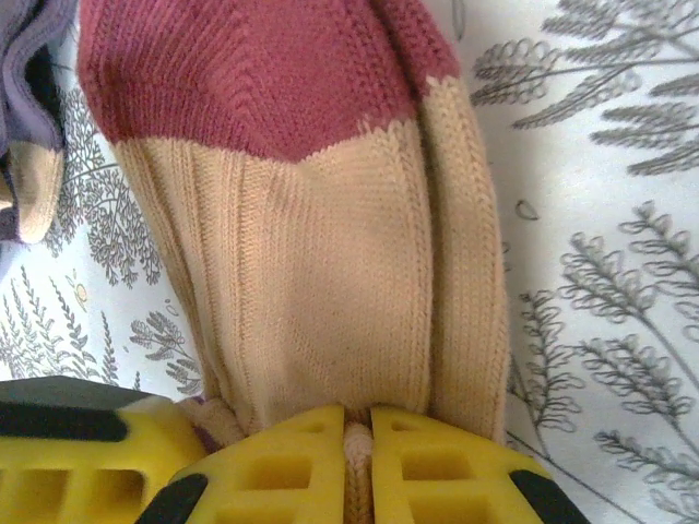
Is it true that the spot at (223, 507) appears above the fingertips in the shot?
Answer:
Nope
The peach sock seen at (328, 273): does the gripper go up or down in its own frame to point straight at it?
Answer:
Up
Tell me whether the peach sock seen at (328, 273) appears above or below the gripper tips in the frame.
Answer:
Above
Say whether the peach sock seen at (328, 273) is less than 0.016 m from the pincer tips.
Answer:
Nope
